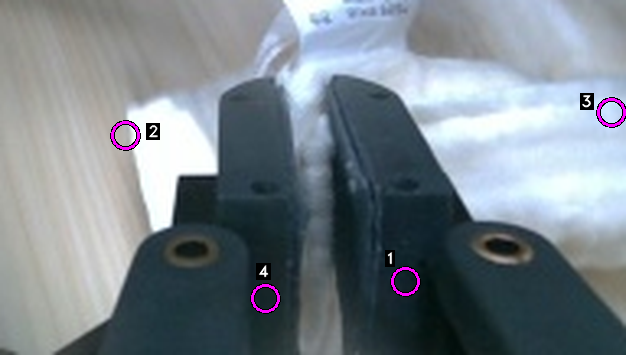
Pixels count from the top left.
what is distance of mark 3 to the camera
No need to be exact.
Close to 14cm.
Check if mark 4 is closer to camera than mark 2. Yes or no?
yes
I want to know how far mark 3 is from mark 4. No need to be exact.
Straight line: 9cm.
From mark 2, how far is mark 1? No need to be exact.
approx 14cm
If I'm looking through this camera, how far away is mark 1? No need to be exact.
The camera is 8cm from mark 1.
